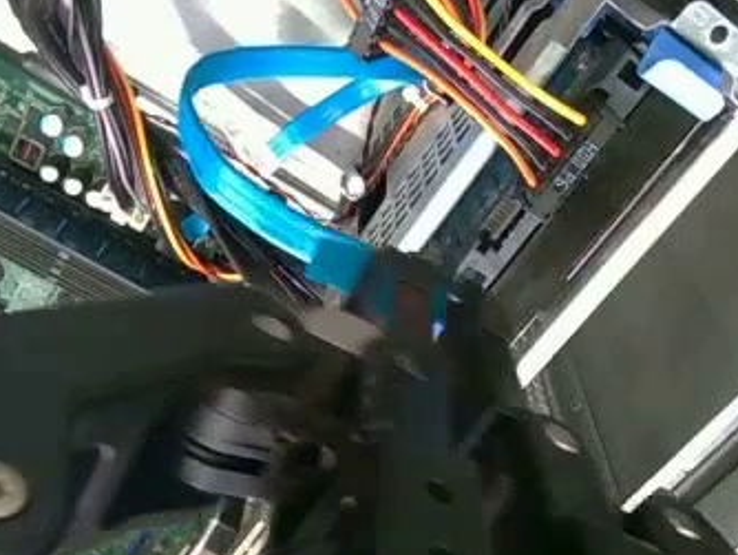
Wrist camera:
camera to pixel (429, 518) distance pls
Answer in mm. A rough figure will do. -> 84 mm
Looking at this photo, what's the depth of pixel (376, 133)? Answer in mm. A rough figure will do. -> 279 mm
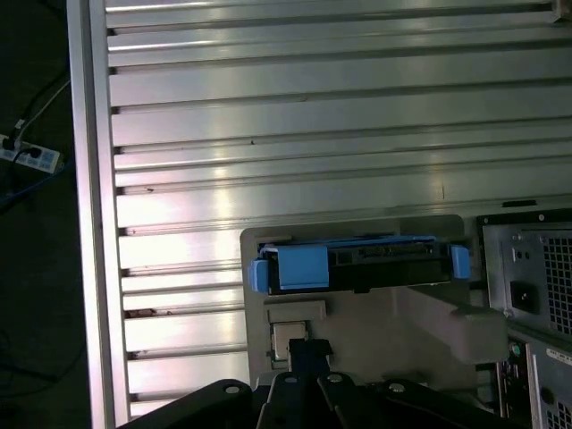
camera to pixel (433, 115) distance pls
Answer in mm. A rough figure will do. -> 355 mm
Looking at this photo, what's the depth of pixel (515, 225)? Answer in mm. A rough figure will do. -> 314 mm
